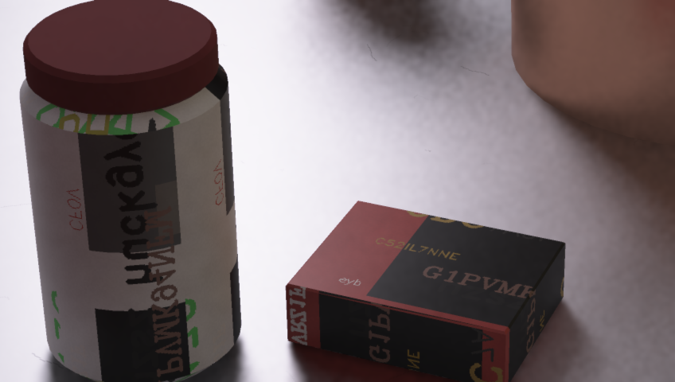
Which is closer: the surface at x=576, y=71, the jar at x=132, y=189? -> Should be the jar at x=132, y=189.
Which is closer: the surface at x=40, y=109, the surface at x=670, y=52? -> Should be the surface at x=40, y=109.
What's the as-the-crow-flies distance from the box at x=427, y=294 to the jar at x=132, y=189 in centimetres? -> I get 12.1 cm.
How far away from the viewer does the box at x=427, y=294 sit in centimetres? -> The depth is 73.5 cm.
